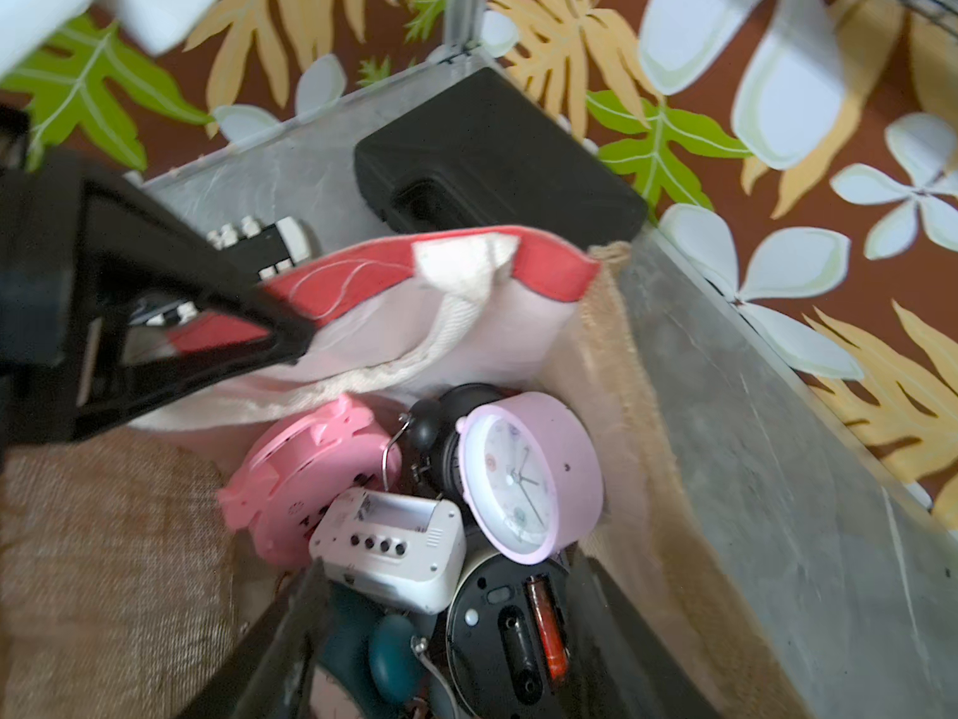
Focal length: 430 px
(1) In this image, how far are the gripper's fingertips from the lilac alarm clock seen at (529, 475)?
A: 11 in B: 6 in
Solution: B
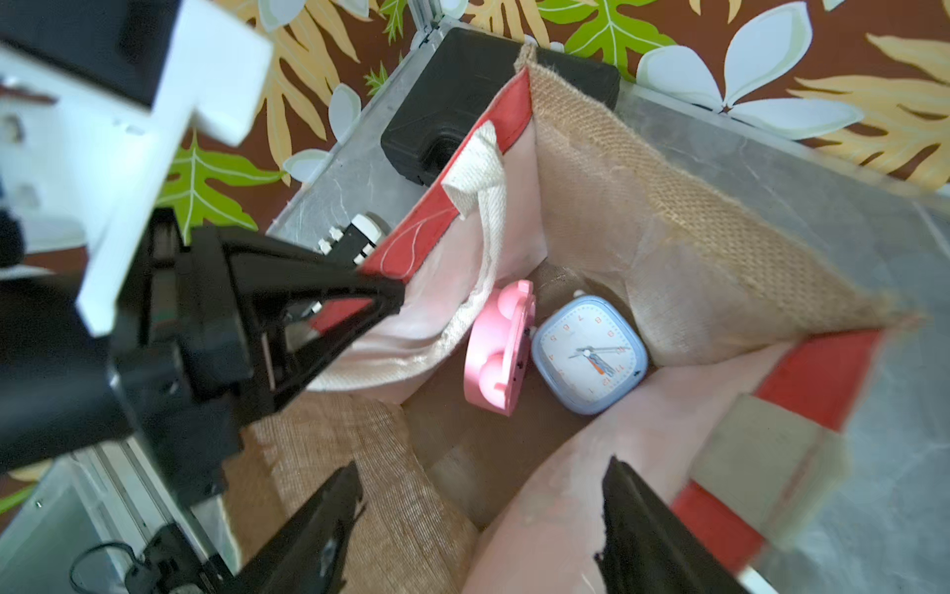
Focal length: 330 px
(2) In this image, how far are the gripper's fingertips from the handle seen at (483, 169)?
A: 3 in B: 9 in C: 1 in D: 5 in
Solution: D
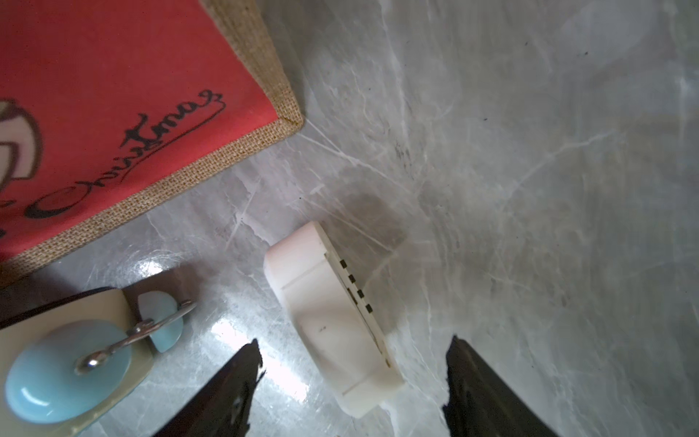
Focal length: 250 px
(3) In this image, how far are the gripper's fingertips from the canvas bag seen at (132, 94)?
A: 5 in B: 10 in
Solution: A
